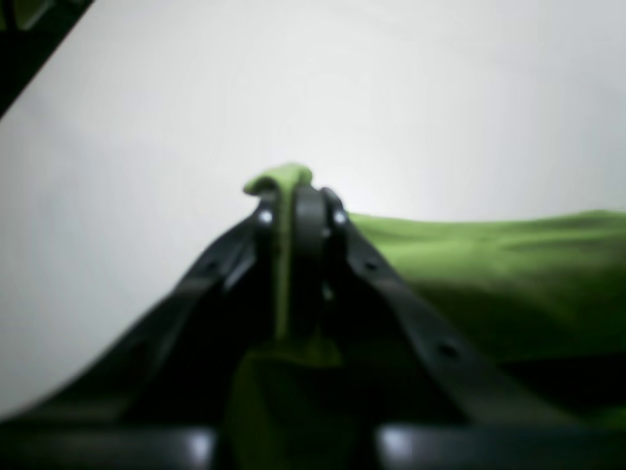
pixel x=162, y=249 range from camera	8.9 in
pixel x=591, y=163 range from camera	10.1 in
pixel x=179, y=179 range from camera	10.2 in
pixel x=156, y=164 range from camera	10.6 in
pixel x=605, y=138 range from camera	10.6 in
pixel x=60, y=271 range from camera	8.7 in
